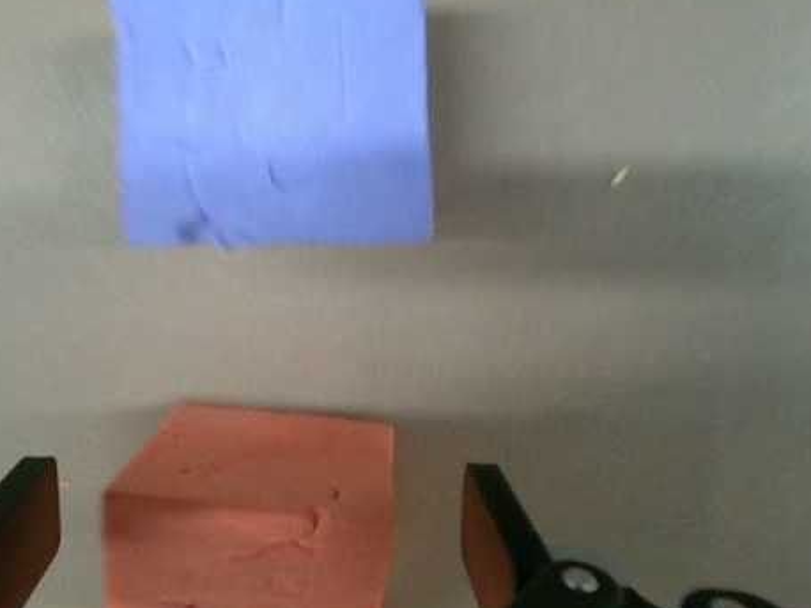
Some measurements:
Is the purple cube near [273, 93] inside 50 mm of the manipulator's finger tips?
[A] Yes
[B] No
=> B
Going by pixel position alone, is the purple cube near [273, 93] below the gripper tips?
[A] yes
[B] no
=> B
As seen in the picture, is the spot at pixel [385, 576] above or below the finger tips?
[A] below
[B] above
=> A
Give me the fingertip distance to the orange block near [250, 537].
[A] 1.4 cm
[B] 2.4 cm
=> B
